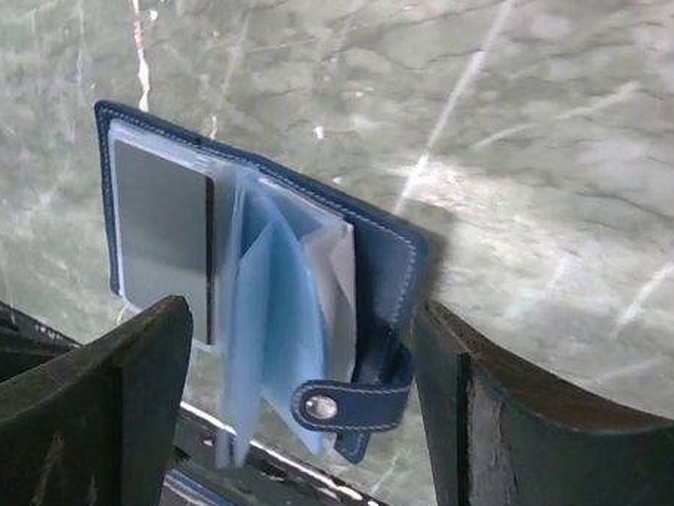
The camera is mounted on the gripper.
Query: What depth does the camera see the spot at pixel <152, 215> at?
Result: It's 247 mm away.
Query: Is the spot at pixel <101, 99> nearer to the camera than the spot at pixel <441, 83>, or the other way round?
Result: The spot at pixel <441, 83> is closer.
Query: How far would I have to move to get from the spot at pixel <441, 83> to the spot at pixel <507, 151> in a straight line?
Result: Just about 28 mm.
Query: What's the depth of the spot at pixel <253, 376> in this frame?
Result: I'd estimate 244 mm.
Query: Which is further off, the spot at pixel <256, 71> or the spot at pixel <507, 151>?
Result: The spot at pixel <256, 71>.
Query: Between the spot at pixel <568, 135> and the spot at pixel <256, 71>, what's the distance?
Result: Close to 107 mm.
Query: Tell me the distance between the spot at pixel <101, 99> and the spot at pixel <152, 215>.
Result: About 57 mm, straight-line.
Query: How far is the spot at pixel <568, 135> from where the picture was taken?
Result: Close to 160 mm.
